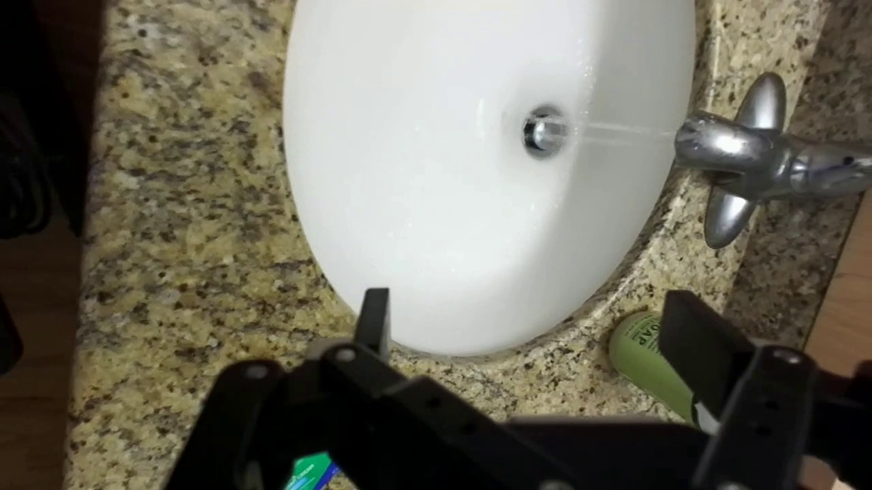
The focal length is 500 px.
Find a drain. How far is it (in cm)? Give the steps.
Location: (545, 132)
Edges: (527, 149), (562, 115)
Span in the image = √((562 - 527)² + (149 - 115)²) = 49 px
Real span ≈ 5.6 cm
Distance = focal length × real span / span in the image = 500 × 5.6 / 49 = 57.1 cm
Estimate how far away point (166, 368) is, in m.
0.332
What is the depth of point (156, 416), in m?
0.337
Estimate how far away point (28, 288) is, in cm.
103.1
